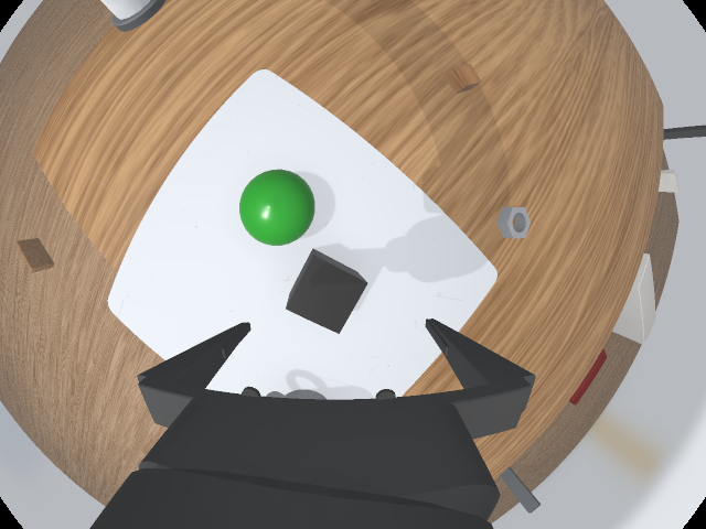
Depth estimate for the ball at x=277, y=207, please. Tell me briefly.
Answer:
Roughly 18.7 cm from the viewpoint.
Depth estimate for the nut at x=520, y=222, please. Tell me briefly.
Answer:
Roughly 28.8 cm from the viewpoint.
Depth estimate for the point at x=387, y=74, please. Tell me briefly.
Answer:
Roughly 24.2 cm from the viewpoint.
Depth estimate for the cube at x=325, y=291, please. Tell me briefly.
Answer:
Roughly 21.8 cm from the viewpoint.
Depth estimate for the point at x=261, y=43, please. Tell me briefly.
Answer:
Roughly 21.2 cm from the viewpoint.
